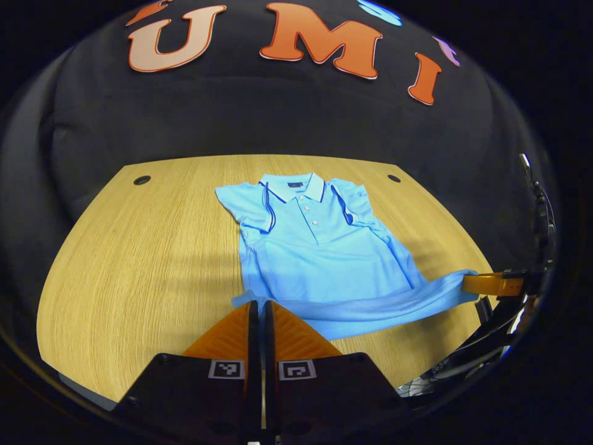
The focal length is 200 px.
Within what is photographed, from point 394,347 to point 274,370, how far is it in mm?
265

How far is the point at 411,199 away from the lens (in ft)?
1.93

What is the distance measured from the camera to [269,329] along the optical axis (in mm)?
101

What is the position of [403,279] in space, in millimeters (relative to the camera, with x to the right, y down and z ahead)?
(206, 117, 320)

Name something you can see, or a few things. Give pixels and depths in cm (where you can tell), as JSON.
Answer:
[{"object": "light blue polo shirt", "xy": [321, 248], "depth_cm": 35.1}, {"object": "collar", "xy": [296, 185], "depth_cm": 50.7}, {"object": "pale wood-grain table", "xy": [138, 260], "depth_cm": 25.5}, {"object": "soft knit hem", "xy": [361, 308]}]

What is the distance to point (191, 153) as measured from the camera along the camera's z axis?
1.855 feet

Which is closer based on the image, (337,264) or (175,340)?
(175,340)

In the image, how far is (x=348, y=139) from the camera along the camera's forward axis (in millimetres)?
650

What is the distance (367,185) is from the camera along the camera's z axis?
597 mm

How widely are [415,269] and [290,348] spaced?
1.174 feet

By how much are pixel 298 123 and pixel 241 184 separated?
313 mm

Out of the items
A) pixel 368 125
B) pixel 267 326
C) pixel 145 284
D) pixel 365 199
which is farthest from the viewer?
pixel 368 125

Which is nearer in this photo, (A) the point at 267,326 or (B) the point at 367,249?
(A) the point at 267,326

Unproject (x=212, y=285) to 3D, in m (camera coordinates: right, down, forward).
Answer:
(-0.122, 0.107, 0.261)

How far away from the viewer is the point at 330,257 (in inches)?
13.23

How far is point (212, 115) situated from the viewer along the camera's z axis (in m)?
0.48

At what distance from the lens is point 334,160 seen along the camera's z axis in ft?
2.31

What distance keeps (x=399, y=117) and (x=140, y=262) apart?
0.92 meters
